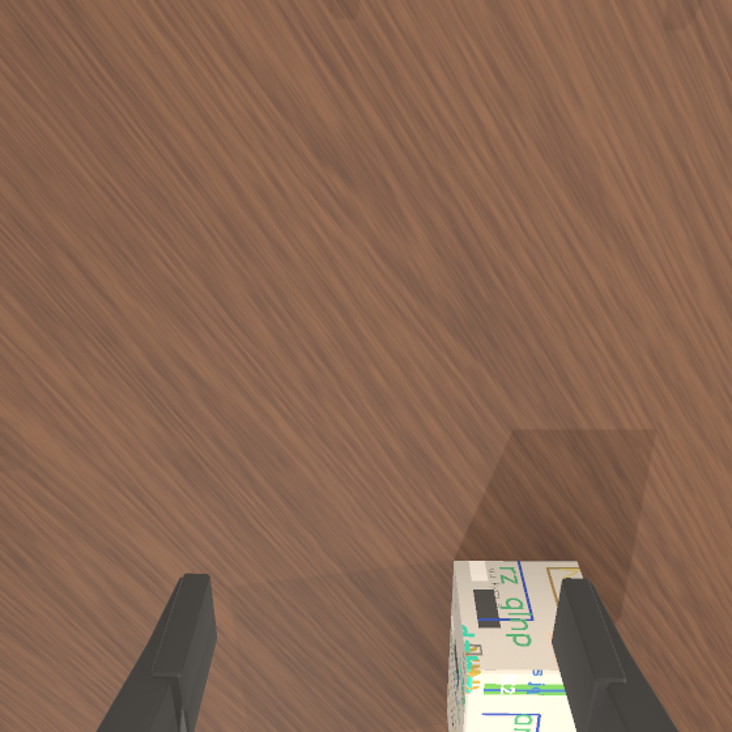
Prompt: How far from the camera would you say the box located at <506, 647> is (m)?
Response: 0.234 meters or so.

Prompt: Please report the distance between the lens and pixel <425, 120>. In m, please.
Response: That's 0.201 meters.

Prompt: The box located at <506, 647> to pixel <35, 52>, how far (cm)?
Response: Somewhere around 22.8 centimeters.

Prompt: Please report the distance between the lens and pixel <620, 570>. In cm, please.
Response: Around 27.2 centimeters.

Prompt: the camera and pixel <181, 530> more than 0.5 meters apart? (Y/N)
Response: N

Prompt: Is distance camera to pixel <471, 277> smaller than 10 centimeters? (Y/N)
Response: N

